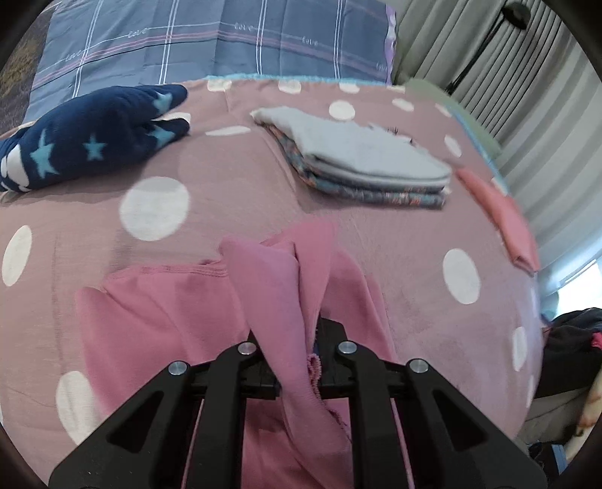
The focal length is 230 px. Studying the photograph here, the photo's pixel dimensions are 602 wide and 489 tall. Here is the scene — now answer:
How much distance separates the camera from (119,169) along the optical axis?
0.178 meters

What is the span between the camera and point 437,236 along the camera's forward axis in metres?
0.249

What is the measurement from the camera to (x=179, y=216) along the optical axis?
0.179 m

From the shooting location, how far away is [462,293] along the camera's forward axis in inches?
8.51

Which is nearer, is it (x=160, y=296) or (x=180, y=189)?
(x=160, y=296)

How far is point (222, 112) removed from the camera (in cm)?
42.1

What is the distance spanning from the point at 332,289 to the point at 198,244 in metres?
0.110

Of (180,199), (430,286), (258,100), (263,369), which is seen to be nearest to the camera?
(263,369)

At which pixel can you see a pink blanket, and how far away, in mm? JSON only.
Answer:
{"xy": [406, 271], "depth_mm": 214}

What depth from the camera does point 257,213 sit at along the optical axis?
20.0 centimetres

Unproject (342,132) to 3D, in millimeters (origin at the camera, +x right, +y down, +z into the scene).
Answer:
(55, -139, 260)

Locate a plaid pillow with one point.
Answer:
[225,40]

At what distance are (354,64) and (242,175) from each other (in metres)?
0.860

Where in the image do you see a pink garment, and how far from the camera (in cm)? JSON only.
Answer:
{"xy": [169, 309], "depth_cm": 13.4}

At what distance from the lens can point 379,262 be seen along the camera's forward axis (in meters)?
0.211

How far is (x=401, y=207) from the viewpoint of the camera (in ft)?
0.842

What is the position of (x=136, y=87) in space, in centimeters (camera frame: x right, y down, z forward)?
(-18.3, -17.7, 16.6)

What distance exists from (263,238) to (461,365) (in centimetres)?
24.3

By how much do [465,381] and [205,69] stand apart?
0.868 metres

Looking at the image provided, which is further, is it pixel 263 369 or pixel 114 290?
pixel 114 290
